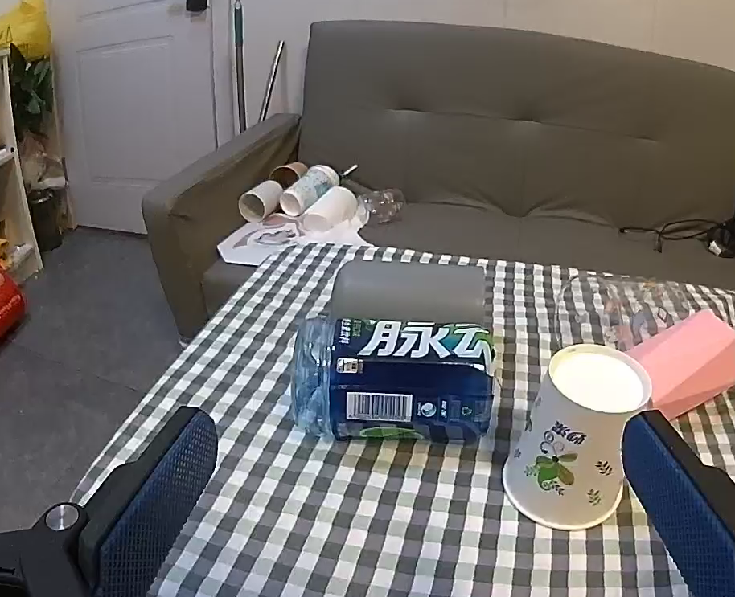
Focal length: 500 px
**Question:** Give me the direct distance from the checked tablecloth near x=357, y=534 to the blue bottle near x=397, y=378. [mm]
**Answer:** 86 mm.

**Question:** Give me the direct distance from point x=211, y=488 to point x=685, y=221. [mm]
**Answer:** 1207 mm.

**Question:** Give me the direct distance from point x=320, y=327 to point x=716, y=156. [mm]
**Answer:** 1175 mm.

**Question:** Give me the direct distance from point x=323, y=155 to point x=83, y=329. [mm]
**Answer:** 855 mm.

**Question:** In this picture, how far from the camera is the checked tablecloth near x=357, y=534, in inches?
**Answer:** 9.2 in.

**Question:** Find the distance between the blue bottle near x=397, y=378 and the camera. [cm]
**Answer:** 25.9 cm.

